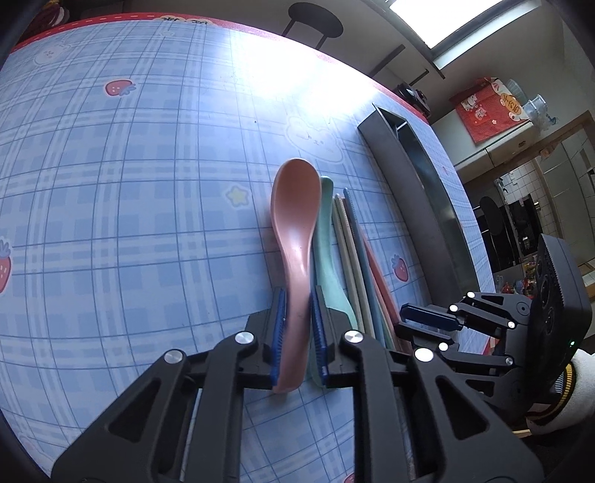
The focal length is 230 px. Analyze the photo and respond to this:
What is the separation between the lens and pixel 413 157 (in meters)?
0.29

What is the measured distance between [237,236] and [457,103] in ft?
7.00

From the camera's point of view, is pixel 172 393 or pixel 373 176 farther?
pixel 373 176

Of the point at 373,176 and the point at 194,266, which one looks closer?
the point at 194,266

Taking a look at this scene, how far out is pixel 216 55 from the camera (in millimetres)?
181

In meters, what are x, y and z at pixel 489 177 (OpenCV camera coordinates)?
(1.872, -0.600, 1.589)

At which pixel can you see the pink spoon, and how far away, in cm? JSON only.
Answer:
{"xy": [296, 223], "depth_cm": 14.1}

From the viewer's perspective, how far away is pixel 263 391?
4.27 inches

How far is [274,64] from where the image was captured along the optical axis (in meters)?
0.23

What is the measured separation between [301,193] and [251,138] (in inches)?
2.55

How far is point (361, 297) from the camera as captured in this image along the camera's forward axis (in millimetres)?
163

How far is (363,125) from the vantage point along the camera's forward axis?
260mm

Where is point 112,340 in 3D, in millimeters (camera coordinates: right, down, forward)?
(-91, 50, 76)

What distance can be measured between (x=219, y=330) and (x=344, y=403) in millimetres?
103

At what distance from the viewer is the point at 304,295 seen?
0.392 feet

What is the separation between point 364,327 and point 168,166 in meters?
0.17

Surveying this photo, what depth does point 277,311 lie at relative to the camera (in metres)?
0.10

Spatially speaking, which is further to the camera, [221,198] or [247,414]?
[221,198]
